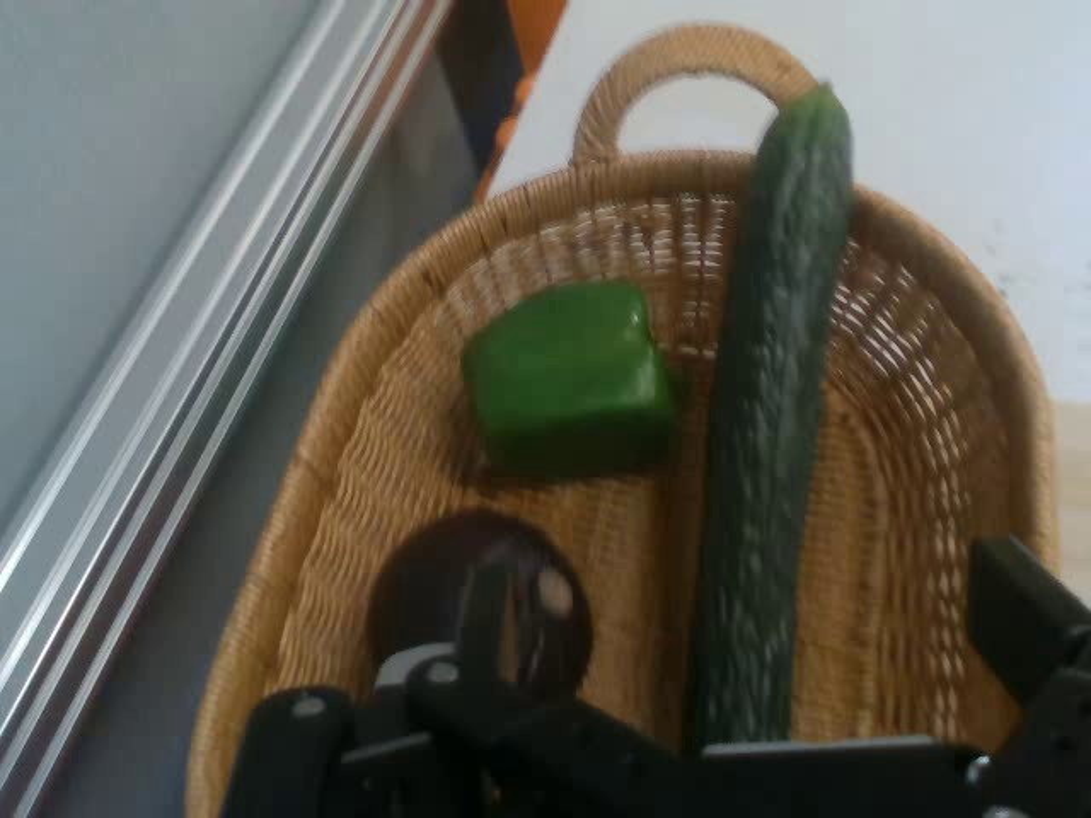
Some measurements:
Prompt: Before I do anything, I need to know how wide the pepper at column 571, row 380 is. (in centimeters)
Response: Approximately 7.8 cm.

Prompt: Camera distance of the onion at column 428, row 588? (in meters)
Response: Somewhere near 0.353 m.

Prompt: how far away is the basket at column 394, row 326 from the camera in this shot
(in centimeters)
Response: Estimated at 42.5 cm.

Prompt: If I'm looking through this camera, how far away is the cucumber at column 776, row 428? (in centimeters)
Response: About 35.3 cm.

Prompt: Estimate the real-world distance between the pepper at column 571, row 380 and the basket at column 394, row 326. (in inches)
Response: Roughly 3.2 in.

